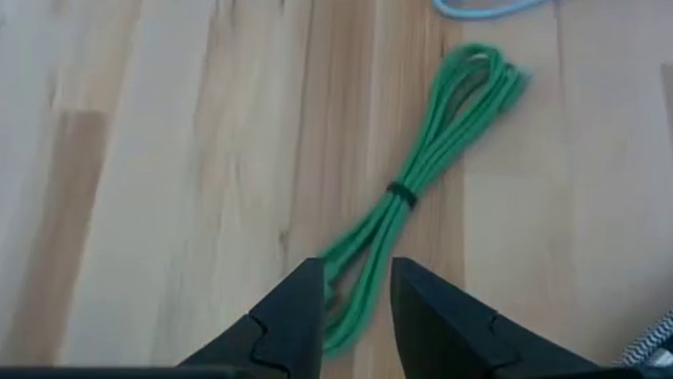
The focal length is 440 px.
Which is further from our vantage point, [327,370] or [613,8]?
[613,8]

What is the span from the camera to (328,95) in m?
0.22

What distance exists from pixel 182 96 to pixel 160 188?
50 millimetres

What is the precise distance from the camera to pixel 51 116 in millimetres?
228

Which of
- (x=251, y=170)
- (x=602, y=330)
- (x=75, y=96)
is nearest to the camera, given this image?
(x=602, y=330)

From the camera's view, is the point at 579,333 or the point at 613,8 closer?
the point at 579,333

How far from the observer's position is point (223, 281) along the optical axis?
7.51 inches

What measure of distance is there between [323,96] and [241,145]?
46 millimetres

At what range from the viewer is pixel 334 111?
21.3 centimetres

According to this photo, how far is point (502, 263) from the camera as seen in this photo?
183mm

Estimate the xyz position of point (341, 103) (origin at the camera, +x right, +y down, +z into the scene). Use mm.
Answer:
(2, -41, 214)

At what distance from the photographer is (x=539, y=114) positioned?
0.20 metres

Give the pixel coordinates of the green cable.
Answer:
(417, 193)

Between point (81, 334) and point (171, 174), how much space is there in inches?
3.23

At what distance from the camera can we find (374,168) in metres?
0.20

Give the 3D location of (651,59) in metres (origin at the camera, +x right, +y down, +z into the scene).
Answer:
(0.143, -0.059, 0.207)

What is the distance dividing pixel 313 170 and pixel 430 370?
13.5 centimetres

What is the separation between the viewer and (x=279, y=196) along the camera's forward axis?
7.97 inches
